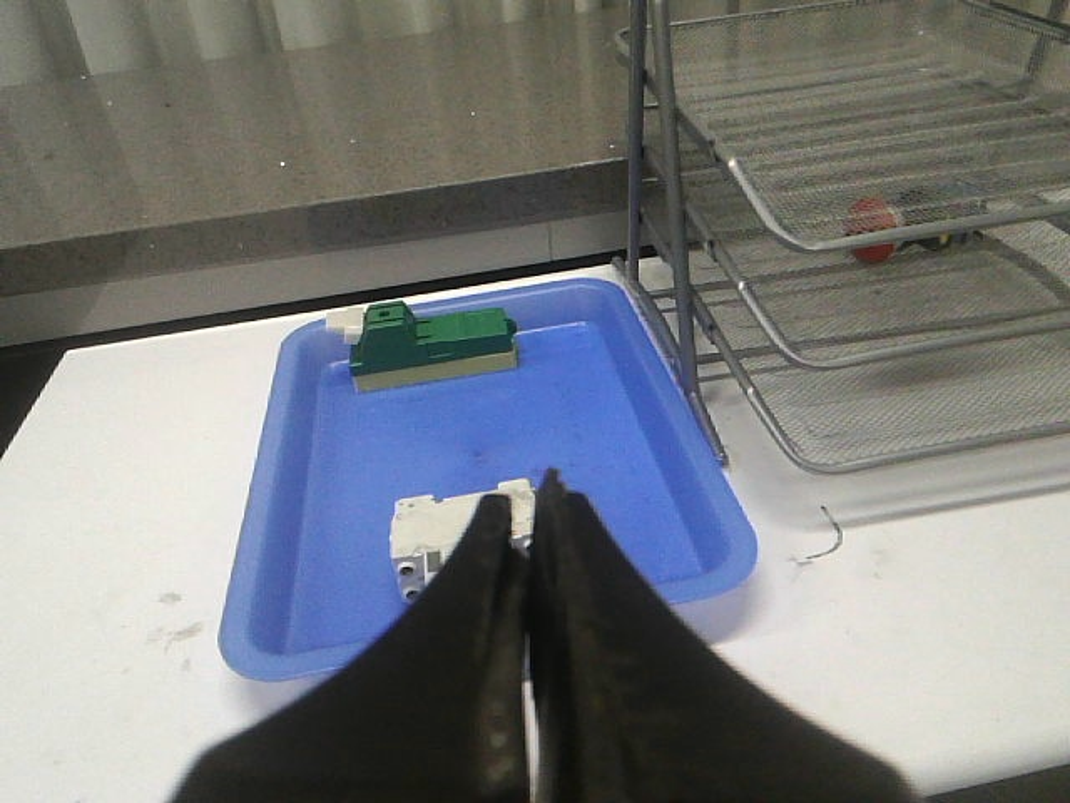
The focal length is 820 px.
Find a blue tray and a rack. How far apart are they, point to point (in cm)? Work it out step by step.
Blue tray: at (592, 405), depth ≈ 54.9 cm
Rack: at (860, 158), depth ≈ 46.0 cm
Difference in the image plane ≈ 20.2 cm
Depth difference = 54.9 − 46.0 = 8.9 cm
Total distance = √(difference in the image plane² + depth difference²) = √(20.2² + 8.9²) = 22.1 cm
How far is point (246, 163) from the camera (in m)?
0.77
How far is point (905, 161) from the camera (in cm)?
44.9
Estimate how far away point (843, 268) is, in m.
0.65
